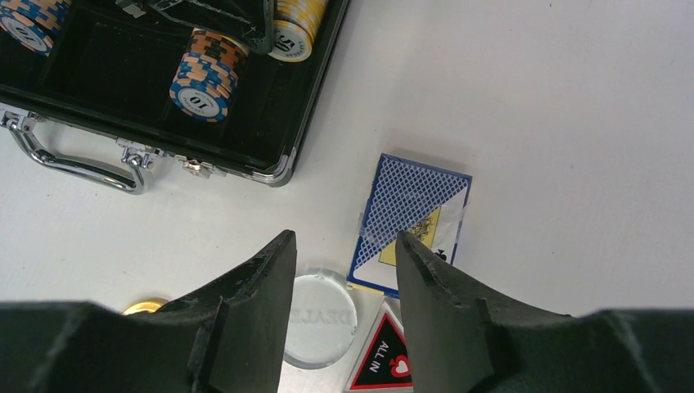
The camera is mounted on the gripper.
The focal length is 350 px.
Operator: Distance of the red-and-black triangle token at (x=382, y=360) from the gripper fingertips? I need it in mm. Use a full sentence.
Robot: The gap from the gripper tips to the red-and-black triangle token at (x=382, y=360) is around 130 mm.
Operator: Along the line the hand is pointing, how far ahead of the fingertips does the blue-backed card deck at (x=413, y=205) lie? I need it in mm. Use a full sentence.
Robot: Ignoring sideways offset, the blue-backed card deck at (x=413, y=205) is ahead of the fingertips along the tool axis by 64 mm.
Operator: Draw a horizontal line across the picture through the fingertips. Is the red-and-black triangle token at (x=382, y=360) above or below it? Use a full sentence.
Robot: In the picture, the red-and-black triangle token at (x=382, y=360) is below the fingertips.
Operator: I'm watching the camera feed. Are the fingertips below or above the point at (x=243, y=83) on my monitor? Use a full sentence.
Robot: In the photo, the fingertips are below the point at (x=243, y=83).
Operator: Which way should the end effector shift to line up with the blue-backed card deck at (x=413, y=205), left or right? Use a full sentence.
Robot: Measured against the claw, the blue-backed card deck at (x=413, y=205) lies right.
